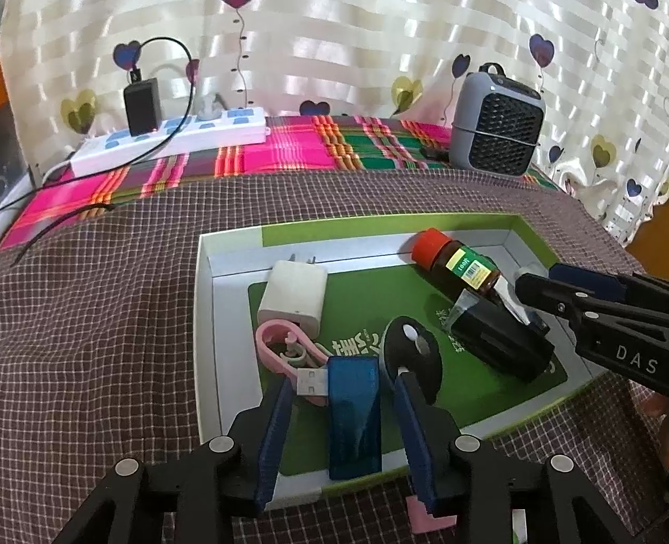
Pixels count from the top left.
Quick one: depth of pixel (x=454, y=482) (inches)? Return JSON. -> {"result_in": 2.4}
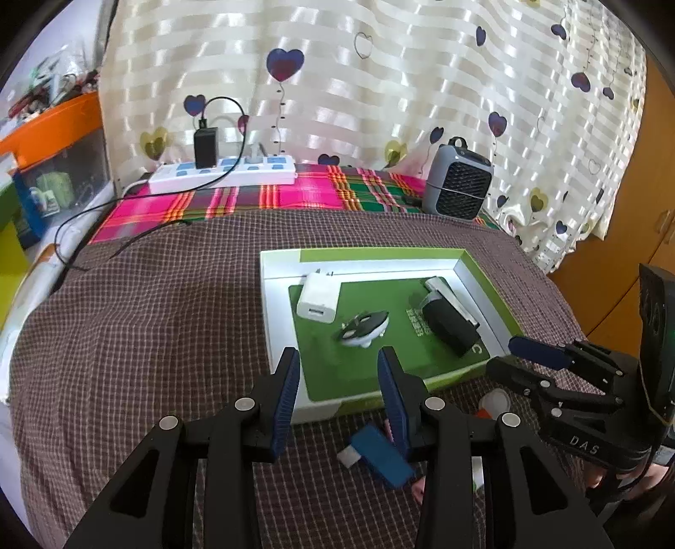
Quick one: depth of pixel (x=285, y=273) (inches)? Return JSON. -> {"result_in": 9.9}
